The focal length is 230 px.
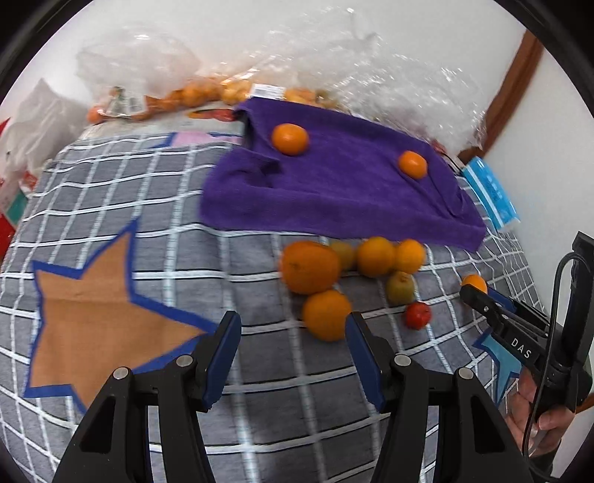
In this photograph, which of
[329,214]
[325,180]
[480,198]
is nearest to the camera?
[329,214]

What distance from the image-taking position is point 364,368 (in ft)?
0.262

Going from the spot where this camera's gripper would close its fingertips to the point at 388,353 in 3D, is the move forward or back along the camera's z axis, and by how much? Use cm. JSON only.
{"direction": "back", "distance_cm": 5.2}

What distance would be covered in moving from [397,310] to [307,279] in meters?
0.091

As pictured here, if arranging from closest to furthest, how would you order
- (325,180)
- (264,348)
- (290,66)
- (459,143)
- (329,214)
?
(264,348), (329,214), (325,180), (290,66), (459,143)

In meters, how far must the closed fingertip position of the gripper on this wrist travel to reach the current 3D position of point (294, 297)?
0.029

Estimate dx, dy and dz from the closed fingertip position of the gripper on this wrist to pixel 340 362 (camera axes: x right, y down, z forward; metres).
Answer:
(0.032, 0.034, 0.008)

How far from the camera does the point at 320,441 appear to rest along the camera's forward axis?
104 millimetres

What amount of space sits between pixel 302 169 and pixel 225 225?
11.4 cm

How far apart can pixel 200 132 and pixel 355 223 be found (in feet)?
0.724

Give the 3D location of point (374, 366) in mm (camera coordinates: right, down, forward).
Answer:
(29, 39, 72)

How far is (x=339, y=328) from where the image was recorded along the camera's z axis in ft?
0.439

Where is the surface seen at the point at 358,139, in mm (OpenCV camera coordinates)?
(101, -183, 308)

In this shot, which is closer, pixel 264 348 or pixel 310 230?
pixel 264 348

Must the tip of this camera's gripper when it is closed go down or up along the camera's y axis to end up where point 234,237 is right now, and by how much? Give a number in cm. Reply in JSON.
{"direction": "up", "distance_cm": 5.1}

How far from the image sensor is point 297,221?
0.179m

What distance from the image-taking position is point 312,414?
0.372 feet

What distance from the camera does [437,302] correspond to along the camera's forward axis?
190 mm

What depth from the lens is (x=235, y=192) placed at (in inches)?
6.04

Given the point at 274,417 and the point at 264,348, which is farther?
the point at 264,348

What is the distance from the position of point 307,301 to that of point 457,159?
65.5 cm

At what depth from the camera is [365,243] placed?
17.5 centimetres

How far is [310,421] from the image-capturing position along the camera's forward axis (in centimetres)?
11.1

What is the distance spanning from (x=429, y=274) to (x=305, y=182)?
6.31 inches

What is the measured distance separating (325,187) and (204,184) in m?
0.124

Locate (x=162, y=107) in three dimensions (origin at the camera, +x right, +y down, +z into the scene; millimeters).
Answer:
(-198, -227, 248)

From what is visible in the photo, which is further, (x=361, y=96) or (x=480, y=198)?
(x=480, y=198)
